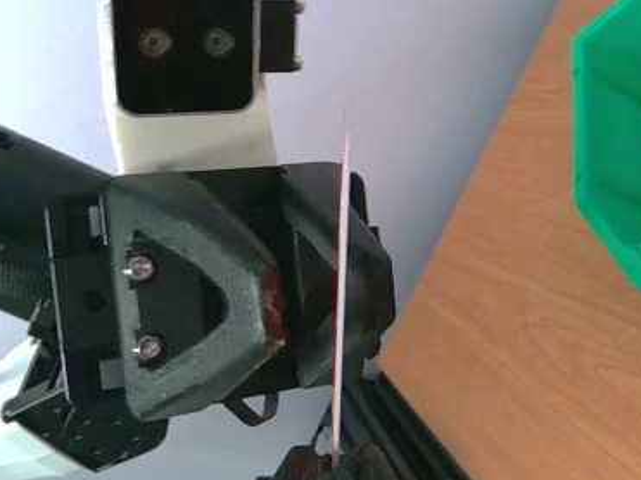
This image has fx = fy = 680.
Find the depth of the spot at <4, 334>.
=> 669 millimeters
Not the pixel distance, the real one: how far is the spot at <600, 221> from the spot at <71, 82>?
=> 486 millimeters
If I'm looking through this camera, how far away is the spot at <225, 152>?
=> 207 millimeters
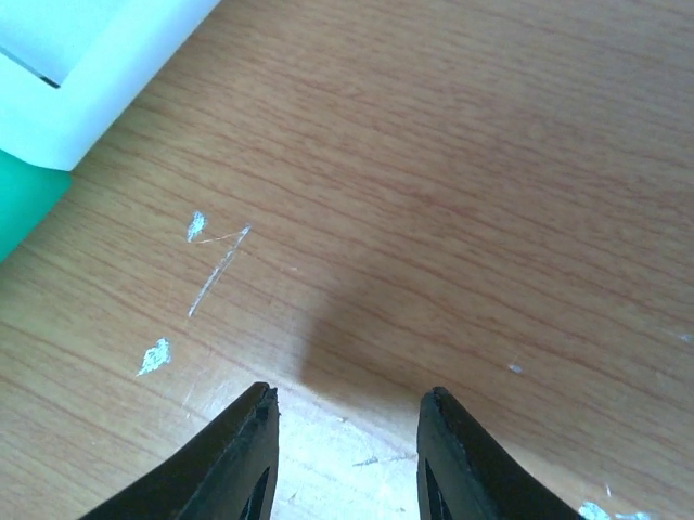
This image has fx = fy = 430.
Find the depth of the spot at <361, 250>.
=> 99 millimeters
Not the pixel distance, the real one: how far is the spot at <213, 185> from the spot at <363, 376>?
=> 60 millimeters
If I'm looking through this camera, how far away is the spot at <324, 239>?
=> 101 millimeters
